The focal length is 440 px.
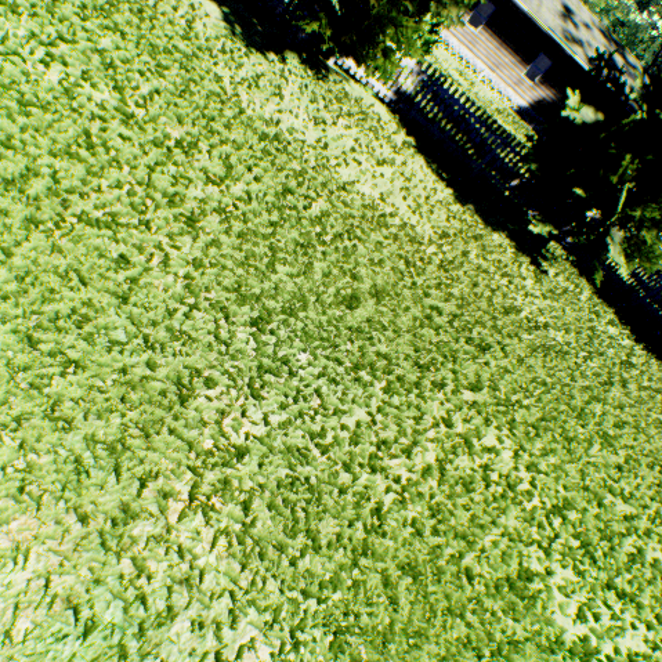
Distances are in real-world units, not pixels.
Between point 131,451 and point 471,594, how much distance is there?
9.88 feet

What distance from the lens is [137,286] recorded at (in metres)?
3.50

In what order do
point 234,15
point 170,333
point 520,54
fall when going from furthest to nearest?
1. point 520,54
2. point 234,15
3. point 170,333

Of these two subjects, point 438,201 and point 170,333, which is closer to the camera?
point 170,333

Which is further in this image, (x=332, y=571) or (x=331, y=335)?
(x=331, y=335)

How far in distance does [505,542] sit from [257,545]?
109 inches

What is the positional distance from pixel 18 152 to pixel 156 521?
325 centimetres

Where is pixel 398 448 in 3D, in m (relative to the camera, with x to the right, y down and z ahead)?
(0.63, 1.12, 4.21)

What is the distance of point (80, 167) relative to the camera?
3.90 m

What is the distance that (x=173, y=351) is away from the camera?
336 centimetres

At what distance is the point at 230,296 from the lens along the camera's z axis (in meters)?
4.07

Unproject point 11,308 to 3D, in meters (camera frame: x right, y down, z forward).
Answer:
(-2.14, -0.15, 2.80)

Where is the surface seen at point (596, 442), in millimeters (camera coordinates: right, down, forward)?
(4049, 1742, 7118)

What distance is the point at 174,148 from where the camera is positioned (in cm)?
499

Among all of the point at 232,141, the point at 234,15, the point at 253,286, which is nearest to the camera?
the point at 253,286

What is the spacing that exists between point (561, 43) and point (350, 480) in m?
33.5

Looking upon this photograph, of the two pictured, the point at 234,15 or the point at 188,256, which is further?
the point at 234,15

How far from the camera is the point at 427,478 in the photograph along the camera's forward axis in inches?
166

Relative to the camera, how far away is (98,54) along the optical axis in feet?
16.9

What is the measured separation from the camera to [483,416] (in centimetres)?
553

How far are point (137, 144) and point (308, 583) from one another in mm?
4599

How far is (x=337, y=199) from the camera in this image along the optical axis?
6821mm

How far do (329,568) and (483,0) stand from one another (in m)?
10.1
